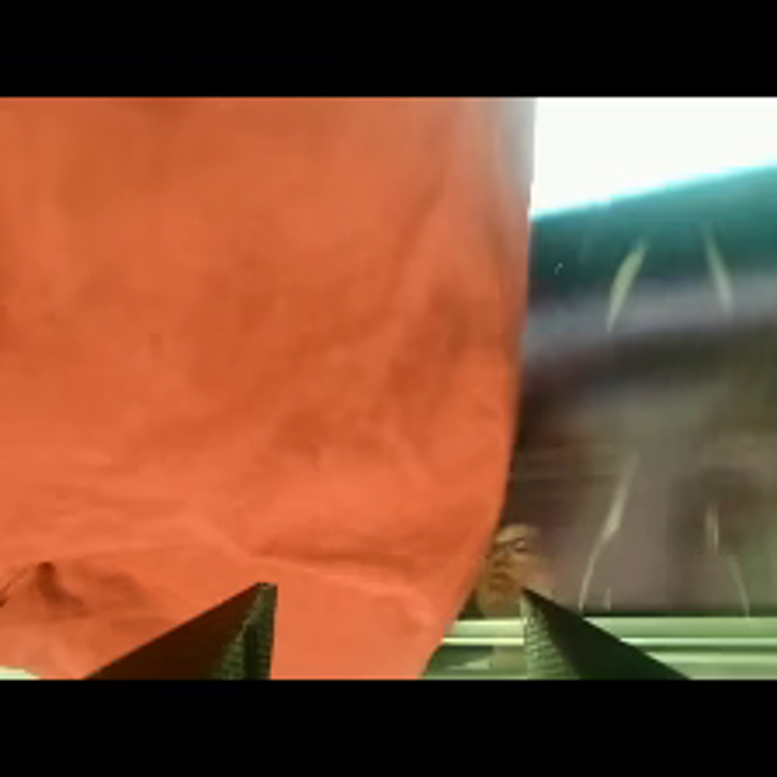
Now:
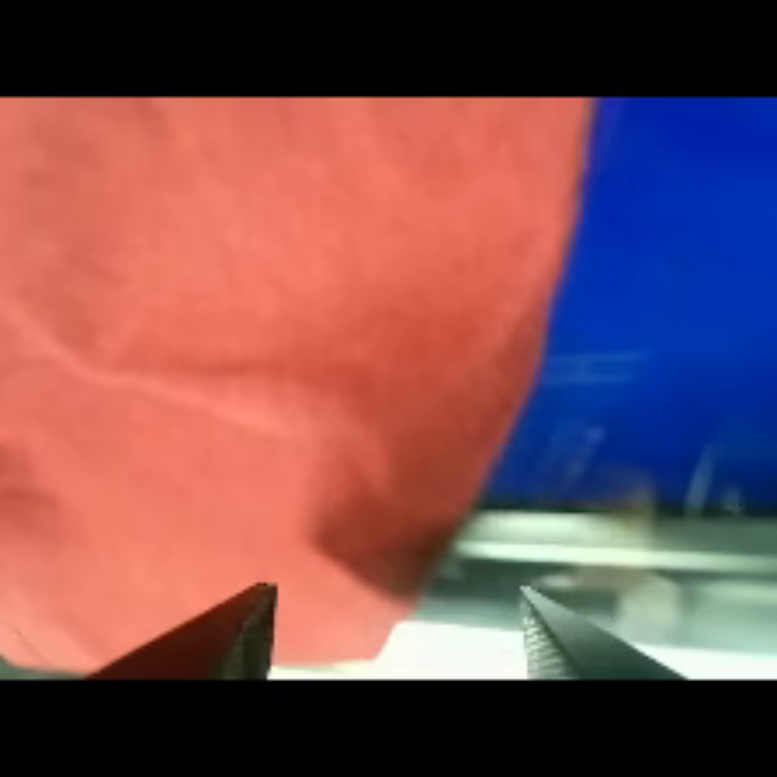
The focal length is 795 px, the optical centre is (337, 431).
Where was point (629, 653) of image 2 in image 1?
on the gripper
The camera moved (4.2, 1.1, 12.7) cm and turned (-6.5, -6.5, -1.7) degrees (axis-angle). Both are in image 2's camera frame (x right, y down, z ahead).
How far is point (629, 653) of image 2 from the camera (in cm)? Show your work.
In image 1: it moves with the camera, so can't triangulate
Estimated depth: about 12.7 cm
